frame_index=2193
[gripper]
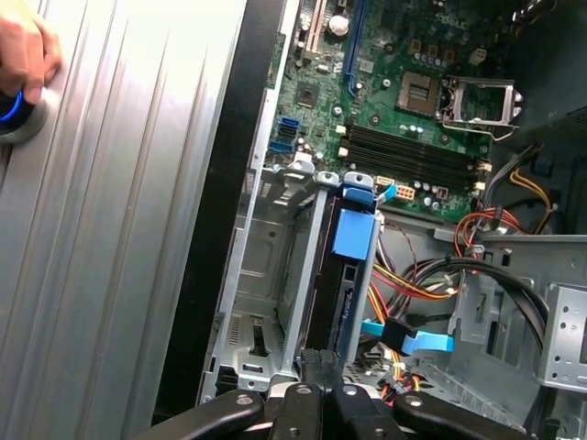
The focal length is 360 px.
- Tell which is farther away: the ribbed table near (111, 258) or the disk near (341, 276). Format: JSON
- {"result": "ribbed table"}
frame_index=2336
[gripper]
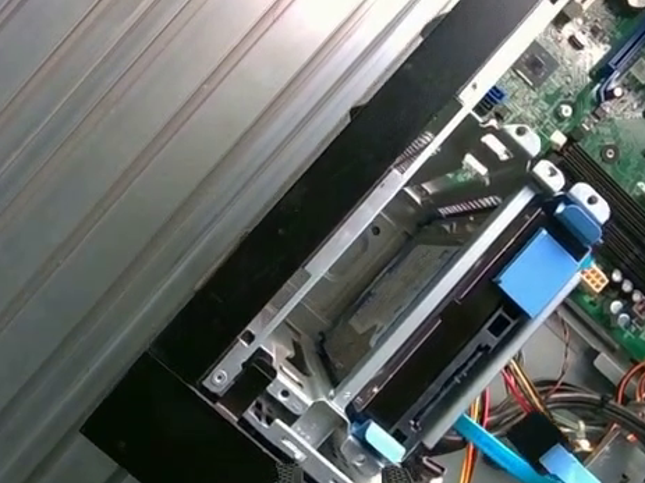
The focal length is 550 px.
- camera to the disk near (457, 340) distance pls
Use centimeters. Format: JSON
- {"result_cm": 20.3}
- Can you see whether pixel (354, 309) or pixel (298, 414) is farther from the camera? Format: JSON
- {"result": "pixel (354, 309)"}
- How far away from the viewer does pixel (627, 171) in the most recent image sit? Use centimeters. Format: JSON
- {"result_cm": 35.2}
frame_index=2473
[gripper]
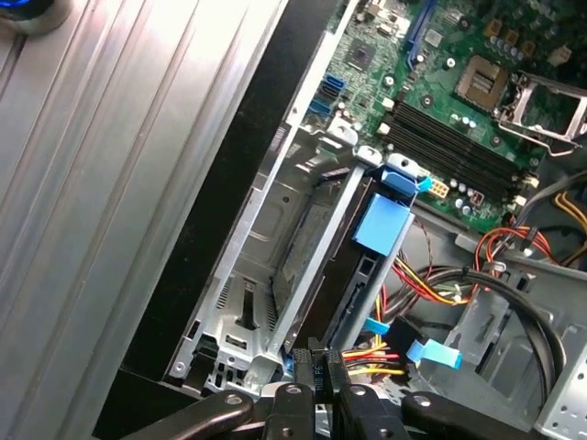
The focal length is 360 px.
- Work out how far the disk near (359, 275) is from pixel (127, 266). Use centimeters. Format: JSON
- {"result_cm": 23.2}
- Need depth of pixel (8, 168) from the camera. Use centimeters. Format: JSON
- {"result_cm": 30.7}
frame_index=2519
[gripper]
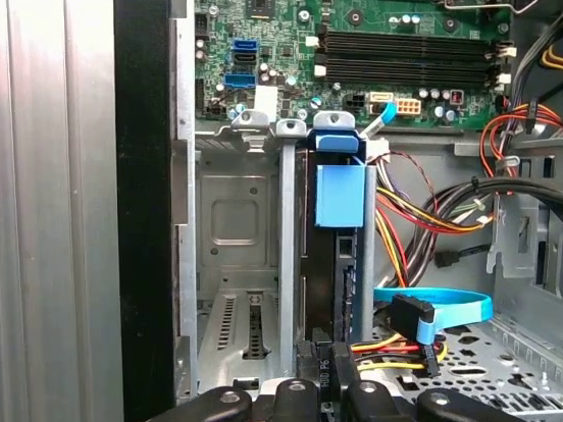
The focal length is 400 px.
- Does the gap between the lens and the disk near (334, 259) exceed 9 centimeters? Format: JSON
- {"result": true}
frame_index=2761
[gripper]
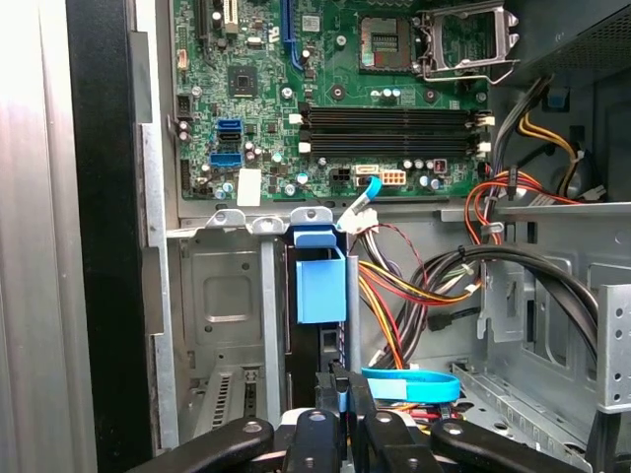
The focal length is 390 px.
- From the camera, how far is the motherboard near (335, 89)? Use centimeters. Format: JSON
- {"result_cm": 29.9}
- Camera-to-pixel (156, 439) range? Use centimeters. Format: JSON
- {"result_cm": 14.4}
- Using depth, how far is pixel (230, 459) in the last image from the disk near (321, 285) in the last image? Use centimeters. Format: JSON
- {"result_cm": 8.2}
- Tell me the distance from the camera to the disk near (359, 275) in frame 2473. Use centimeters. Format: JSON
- {"result_cm": 18.8}
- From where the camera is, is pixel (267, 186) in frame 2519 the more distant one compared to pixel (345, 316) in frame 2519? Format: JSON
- {"result": true}
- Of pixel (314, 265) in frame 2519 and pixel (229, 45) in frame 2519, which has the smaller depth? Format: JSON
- {"result": "pixel (314, 265) in frame 2519"}
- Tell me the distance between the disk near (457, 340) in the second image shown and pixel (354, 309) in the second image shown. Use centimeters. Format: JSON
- {"result_cm": 12.9}
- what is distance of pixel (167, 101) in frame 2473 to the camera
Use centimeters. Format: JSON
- {"result_cm": 31.7}
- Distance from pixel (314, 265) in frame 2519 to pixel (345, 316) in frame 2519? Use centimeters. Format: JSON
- {"result_cm": 2.8}
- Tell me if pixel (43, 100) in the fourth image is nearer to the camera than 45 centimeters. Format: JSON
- {"result": true}
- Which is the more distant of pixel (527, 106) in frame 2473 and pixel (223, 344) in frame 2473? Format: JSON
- {"result": "pixel (527, 106) in frame 2473"}
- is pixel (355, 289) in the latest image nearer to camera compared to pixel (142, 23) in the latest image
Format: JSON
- {"result": false}
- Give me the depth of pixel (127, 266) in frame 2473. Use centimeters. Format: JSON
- {"result_cm": 32.7}
